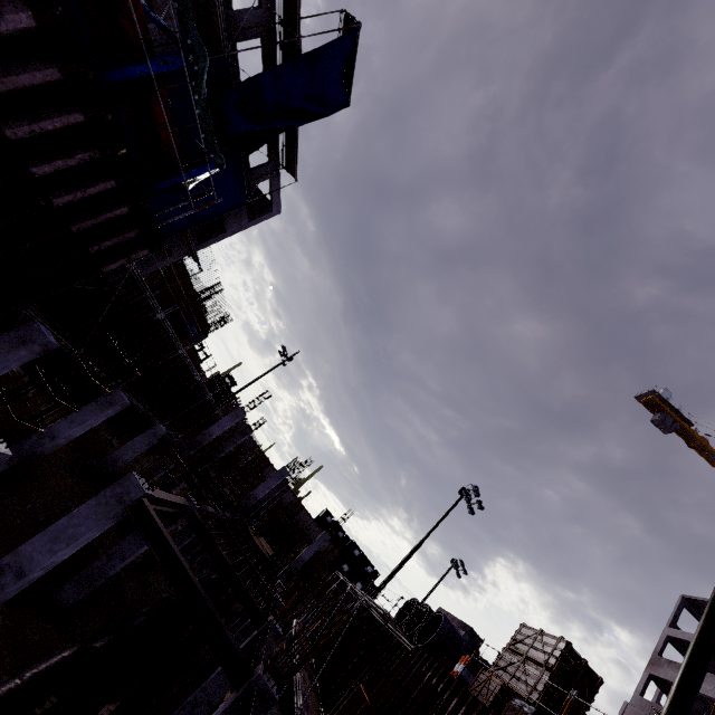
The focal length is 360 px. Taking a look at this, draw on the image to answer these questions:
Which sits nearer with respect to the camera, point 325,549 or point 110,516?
point 110,516

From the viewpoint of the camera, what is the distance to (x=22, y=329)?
9234mm

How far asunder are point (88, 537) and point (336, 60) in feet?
76.8

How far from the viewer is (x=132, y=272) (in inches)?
657

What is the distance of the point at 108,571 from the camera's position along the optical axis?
11.3 metres

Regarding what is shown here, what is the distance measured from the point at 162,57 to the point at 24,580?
992cm

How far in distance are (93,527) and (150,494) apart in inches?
46.0

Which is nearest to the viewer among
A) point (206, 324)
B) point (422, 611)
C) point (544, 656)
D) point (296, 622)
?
point (544, 656)

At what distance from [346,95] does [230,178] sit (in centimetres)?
915

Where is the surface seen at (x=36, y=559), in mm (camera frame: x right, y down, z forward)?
(-6535, 4103, 7273)

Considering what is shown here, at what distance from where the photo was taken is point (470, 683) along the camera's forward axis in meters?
11.2

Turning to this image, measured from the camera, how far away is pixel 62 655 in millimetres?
7316

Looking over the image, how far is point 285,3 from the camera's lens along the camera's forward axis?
664 inches

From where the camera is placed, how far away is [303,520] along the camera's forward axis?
50.9m

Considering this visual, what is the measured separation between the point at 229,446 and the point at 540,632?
75.9ft

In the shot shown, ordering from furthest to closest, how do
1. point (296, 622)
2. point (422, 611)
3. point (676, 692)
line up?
point (296, 622) > point (422, 611) > point (676, 692)

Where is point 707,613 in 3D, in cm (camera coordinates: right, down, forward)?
(718, 526, 733)

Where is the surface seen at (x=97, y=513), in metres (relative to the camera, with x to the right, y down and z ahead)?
(-5.66, 3.39, 7.79)

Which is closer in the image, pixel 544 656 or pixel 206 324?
pixel 544 656

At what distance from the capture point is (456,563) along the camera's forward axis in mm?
40844

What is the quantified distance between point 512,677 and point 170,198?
2414cm

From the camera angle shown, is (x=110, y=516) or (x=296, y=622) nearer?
(x=110, y=516)

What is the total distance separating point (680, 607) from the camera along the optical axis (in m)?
35.2
